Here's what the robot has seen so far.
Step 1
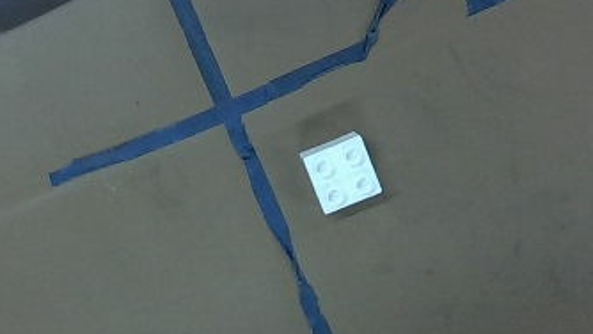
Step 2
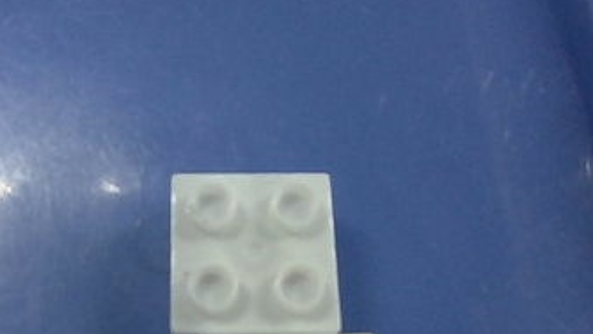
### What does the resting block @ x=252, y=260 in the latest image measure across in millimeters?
31

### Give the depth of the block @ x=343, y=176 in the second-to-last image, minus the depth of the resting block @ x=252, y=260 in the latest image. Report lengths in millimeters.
266

